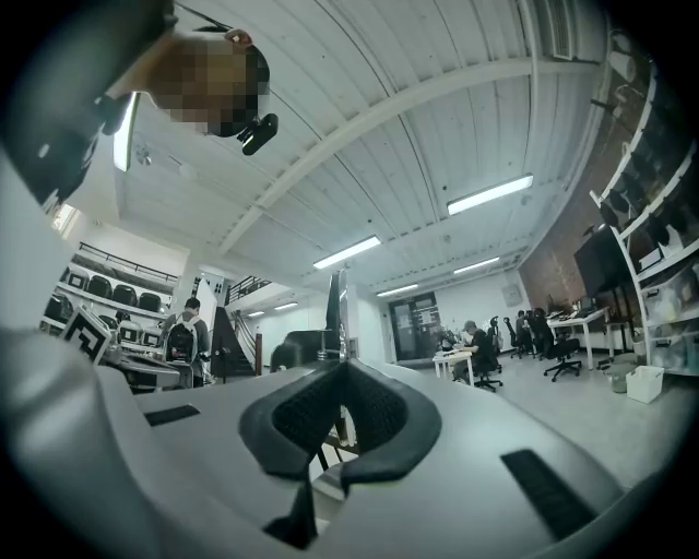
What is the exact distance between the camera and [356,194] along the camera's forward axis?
1981mm

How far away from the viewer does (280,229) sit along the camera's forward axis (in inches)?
95.87

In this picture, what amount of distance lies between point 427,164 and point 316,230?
1819mm

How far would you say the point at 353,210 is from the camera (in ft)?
7.285

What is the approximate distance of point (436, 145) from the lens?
53.50 inches

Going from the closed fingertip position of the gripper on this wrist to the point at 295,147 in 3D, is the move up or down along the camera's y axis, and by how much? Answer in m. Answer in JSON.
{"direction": "up", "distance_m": 1.305}

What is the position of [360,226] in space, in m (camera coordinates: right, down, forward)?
(0.232, -0.786, 2.568)

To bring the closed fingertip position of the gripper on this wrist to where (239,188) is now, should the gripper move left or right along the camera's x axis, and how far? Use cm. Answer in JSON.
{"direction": "left", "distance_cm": 127.0}

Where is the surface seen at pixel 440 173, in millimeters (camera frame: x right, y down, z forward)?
(1158, -1263, 1674)

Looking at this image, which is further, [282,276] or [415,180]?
[282,276]

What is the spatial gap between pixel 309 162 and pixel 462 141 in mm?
1647

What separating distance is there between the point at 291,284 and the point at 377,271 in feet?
7.177

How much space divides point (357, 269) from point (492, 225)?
10.177 ft

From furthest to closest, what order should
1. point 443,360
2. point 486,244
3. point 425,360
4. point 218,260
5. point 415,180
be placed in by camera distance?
1. point 425,360
2. point 486,244
3. point 218,260
4. point 443,360
5. point 415,180

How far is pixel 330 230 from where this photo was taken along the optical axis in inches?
102.09

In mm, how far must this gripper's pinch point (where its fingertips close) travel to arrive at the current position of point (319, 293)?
4719

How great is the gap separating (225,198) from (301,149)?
1.184 m

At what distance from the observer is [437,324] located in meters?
4.884

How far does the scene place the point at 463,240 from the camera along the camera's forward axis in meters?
3.103

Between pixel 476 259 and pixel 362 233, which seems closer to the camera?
pixel 362 233

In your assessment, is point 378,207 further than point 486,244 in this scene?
No

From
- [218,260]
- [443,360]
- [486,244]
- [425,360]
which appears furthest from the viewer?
[425,360]

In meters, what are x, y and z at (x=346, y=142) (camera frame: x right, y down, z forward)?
(0.003, -1.140, 1.186)

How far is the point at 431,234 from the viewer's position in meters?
2.587

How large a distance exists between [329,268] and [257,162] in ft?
8.378

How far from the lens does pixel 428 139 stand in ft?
4.260

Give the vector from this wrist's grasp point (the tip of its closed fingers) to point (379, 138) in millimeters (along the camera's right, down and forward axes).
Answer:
(330, -1396, 1212)
